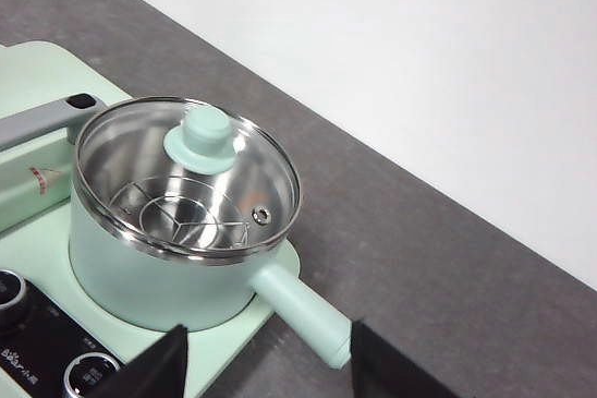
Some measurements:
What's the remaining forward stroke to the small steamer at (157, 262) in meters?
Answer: 0.162 m
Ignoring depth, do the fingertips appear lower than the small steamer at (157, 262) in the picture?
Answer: yes
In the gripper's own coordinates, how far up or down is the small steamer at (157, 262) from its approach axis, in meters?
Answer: 0.057 m down
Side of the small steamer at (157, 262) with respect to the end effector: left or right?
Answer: left
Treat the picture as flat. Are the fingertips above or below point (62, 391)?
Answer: above
